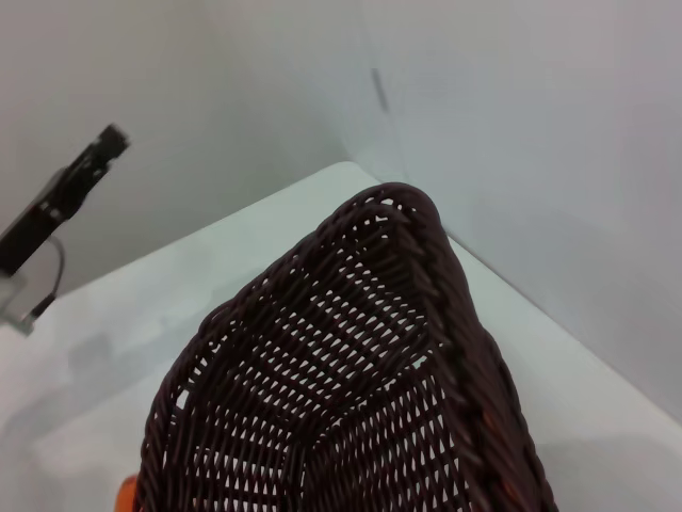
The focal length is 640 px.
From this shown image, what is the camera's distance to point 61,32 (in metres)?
0.738

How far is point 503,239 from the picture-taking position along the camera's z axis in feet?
1.718

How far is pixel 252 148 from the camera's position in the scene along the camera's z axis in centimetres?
94.3

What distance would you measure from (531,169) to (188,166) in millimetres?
593

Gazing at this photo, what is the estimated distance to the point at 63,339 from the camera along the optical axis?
0.688 metres

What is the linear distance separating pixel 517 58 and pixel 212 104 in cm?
57.6

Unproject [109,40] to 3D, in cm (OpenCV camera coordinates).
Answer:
(-28.5, -25.9, 77.6)

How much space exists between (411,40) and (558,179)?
0.179 m

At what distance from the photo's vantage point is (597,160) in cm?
36.1

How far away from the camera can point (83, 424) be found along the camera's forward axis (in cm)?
57.7

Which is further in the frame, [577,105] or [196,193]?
[196,193]

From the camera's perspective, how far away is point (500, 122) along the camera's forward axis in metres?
0.439

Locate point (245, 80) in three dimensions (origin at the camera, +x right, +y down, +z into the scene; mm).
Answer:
(-140, -241, 884)

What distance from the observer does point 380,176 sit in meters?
0.744

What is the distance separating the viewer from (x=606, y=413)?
1.467 ft

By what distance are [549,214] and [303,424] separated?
227mm

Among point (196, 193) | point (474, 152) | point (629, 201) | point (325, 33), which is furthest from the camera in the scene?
point (196, 193)

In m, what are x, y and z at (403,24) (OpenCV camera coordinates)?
(0.043, -0.183, 0.508)

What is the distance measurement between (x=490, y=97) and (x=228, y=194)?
591mm

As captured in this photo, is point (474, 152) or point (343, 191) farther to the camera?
point (343, 191)

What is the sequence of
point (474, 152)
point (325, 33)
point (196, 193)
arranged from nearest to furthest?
1. point (474, 152)
2. point (325, 33)
3. point (196, 193)

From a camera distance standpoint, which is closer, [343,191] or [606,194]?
[606,194]

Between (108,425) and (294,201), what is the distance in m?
0.342
